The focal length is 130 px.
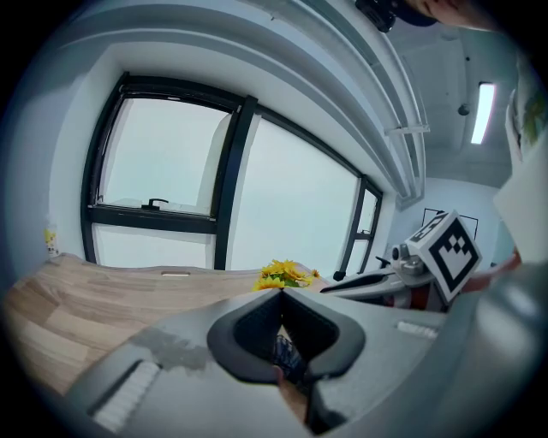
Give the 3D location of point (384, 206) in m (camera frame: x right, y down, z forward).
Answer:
(1.985, -0.253, 1.932)

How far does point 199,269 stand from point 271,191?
0.71 meters

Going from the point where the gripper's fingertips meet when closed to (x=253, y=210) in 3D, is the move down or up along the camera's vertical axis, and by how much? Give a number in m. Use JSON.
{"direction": "up", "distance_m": 0.123}

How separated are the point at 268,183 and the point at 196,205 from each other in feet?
1.72

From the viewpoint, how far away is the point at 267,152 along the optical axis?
89.5cm

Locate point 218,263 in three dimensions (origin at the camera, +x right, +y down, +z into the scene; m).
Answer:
(-0.363, 0.273, 0.764)

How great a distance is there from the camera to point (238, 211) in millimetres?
855

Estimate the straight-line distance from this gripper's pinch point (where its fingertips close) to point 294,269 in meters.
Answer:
0.30

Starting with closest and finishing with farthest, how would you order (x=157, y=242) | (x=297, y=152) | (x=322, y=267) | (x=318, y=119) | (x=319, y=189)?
(x=157, y=242)
(x=318, y=119)
(x=297, y=152)
(x=319, y=189)
(x=322, y=267)

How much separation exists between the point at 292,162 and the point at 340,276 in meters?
1.39

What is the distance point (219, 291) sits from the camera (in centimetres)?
41.1

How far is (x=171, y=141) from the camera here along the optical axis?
57.9 centimetres

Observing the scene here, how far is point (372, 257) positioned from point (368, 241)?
0.31 m

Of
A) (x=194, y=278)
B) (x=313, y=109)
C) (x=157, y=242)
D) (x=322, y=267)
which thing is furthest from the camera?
(x=322, y=267)

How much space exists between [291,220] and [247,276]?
0.67 m

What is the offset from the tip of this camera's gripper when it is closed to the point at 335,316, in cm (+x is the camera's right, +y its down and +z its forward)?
(2.4, -0.1, -5.3)

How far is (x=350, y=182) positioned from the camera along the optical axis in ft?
4.92

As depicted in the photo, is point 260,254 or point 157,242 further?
point 260,254

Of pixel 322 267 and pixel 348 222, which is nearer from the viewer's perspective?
pixel 322 267

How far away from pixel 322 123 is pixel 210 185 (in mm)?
925

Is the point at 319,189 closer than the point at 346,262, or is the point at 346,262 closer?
the point at 319,189

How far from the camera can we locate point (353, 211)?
1.61m

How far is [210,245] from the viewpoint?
777 millimetres

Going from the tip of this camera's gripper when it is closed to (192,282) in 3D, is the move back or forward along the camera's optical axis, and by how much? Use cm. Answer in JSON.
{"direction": "forward", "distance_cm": 30.1}

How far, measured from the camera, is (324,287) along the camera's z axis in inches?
21.91

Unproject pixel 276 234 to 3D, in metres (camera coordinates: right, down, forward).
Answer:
(0.004, 0.119, 1.052)

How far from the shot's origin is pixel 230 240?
33.20 inches
